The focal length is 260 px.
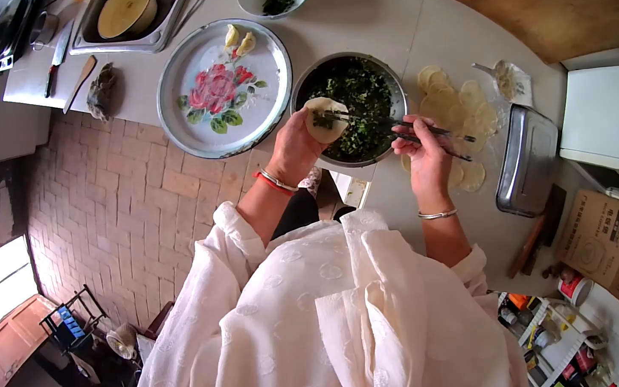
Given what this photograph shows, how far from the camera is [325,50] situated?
506mm

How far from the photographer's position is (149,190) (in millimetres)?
1353

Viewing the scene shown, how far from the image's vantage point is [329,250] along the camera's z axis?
256 mm

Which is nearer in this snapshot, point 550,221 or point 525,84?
point 525,84

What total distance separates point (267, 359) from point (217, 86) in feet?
1.789

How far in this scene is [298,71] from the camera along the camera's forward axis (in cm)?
49.8

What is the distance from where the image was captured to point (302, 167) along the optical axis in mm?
412

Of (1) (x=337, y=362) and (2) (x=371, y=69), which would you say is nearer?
(1) (x=337, y=362)

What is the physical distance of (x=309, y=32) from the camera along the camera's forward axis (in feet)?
1.618

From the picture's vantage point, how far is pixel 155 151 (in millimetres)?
1291

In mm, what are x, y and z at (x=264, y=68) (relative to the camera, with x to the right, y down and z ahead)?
(-100, -273, 520)

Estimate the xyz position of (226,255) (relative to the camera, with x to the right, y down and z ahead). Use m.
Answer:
(-0.120, 0.087, 0.355)

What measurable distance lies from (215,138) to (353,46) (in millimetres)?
364

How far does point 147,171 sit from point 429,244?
59.24 inches

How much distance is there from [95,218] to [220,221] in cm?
176.4

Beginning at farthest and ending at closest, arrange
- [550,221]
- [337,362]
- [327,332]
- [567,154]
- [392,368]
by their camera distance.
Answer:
[550,221], [567,154], [327,332], [337,362], [392,368]

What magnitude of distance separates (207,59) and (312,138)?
0.332 metres

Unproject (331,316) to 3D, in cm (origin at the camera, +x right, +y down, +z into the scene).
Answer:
(1.6, 9.7, 19.0)

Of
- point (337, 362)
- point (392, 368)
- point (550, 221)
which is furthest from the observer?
point (550, 221)

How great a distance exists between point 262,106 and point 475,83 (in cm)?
50.5

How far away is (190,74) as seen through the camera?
1.725ft

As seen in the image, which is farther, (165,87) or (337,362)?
(165,87)

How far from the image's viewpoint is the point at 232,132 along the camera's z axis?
1.797 feet
